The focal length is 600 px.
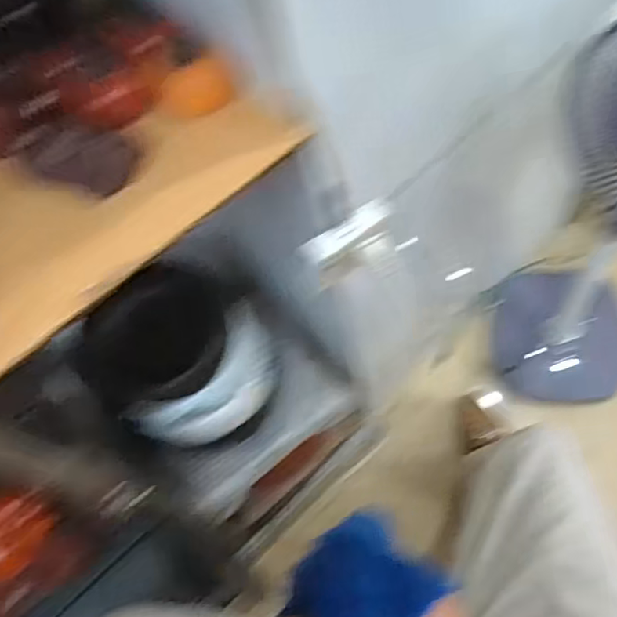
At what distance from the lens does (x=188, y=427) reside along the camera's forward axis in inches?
32.63

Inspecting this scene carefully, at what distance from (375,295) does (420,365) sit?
0.556 feet

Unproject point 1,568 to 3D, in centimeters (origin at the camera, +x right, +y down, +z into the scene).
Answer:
(-31.6, 28.2, 70.6)

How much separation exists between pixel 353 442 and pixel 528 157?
0.632 m

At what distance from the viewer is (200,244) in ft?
3.168

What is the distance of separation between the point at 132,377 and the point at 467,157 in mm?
694

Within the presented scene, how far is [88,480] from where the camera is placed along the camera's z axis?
91.9 cm

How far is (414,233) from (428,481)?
0.496 metres

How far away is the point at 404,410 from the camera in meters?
1.173

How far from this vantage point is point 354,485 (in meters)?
1.128

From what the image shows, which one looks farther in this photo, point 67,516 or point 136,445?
point 136,445

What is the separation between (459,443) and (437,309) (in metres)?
0.282

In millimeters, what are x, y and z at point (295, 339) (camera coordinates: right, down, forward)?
(-12, 54, 1004)

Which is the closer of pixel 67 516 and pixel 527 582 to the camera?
pixel 527 582

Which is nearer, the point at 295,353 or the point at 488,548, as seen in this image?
the point at 488,548

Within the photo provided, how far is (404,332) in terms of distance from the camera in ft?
3.847

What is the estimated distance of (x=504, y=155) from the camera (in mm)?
1089

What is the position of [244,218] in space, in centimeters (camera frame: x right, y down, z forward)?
(-8.5, -13.4, 97.4)

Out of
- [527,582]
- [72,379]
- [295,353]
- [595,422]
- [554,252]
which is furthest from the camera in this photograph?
[595,422]

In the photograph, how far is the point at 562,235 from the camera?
1101mm

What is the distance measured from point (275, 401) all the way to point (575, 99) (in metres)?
0.630

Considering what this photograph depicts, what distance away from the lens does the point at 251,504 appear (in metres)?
1.029

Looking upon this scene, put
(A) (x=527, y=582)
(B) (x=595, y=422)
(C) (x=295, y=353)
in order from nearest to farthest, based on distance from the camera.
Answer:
(A) (x=527, y=582) → (C) (x=295, y=353) → (B) (x=595, y=422)
